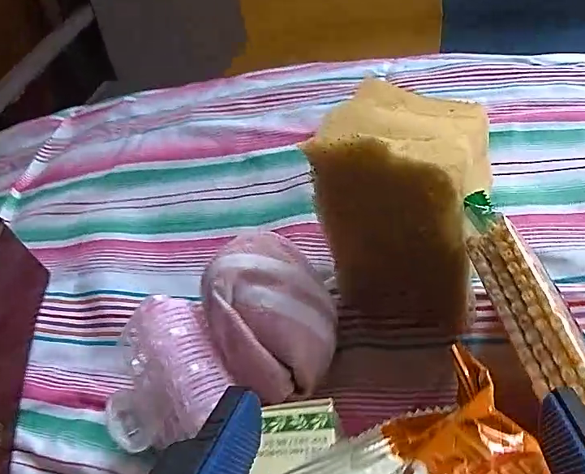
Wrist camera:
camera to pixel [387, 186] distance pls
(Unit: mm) 171 millimetres
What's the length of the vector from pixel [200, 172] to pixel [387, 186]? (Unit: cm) 18.2 centimetres
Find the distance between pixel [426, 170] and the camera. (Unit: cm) 16.2 centimetres
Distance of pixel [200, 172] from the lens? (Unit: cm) 32.4 centimetres
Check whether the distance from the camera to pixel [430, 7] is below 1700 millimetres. yes
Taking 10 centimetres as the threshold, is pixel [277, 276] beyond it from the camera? yes
